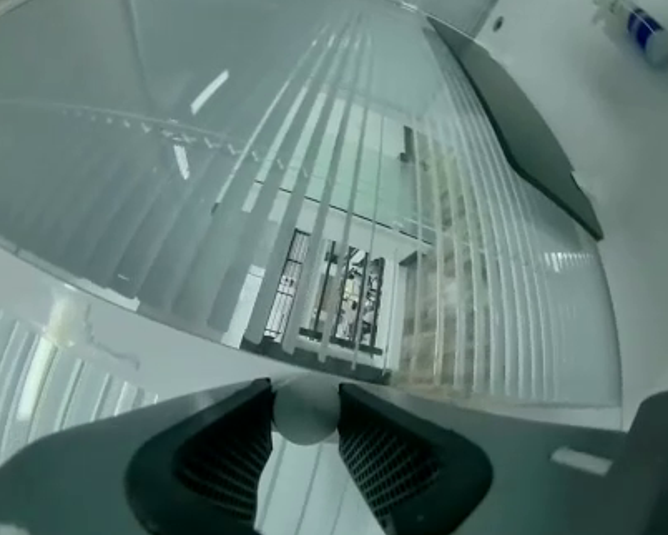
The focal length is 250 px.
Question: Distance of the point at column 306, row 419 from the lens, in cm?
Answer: 10.1cm

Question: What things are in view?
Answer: Gripper fingers, a pale round object, clear ribbed panels, a bottle-like item

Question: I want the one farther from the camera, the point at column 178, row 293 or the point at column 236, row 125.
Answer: the point at column 236, row 125

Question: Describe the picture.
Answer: A gripper with two dark fingers holds a pale round object in front of a clear, ribbed surface, with a white surround and a room visible beyond.

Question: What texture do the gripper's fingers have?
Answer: A grid-like mesh of ridges

